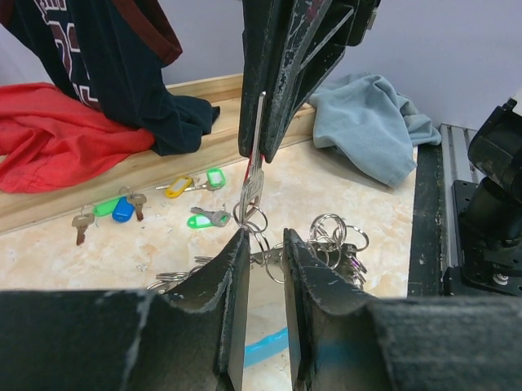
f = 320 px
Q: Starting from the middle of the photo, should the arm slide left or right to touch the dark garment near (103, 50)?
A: left
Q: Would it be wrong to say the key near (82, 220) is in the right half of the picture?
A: yes
